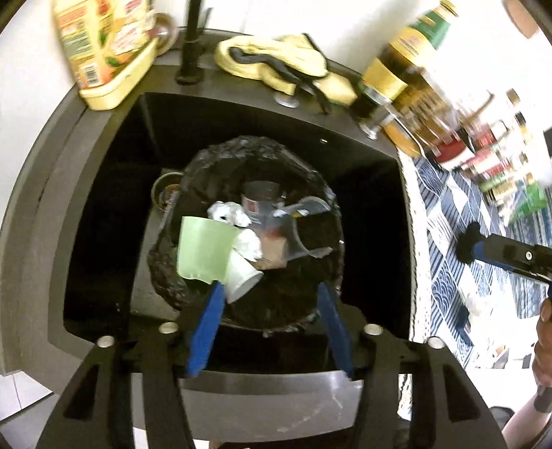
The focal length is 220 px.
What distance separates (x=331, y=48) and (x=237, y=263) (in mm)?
374

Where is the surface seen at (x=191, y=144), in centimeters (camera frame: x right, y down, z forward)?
(-13.4, -12.8, 32.3)

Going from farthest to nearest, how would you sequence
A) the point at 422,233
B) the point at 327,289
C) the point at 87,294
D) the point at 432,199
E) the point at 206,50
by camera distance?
the point at 432,199, the point at 422,233, the point at 206,50, the point at 87,294, the point at 327,289

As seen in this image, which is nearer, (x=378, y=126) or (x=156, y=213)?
(x=378, y=126)

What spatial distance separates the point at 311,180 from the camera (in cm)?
31.2

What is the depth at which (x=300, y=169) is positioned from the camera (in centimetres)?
31.0

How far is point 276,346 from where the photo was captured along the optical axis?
23.6 cm

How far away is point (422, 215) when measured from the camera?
29.6 cm

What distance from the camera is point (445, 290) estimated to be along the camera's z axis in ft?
0.908

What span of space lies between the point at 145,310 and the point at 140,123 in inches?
11.37

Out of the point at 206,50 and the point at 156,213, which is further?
the point at 156,213

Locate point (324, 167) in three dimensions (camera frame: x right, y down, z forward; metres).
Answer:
(0.082, -0.096, 0.364)

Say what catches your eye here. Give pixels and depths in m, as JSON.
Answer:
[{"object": "sink", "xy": [101, 205], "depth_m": 0.200}, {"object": "trash bag", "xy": [322, 256], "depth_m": 0.320}]

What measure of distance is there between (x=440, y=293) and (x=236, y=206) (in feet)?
1.162

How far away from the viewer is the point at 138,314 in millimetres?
298

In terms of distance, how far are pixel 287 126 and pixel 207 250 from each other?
0.657ft

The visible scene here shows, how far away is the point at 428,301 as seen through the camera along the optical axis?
0.252 meters

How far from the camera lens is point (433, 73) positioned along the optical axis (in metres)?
0.218
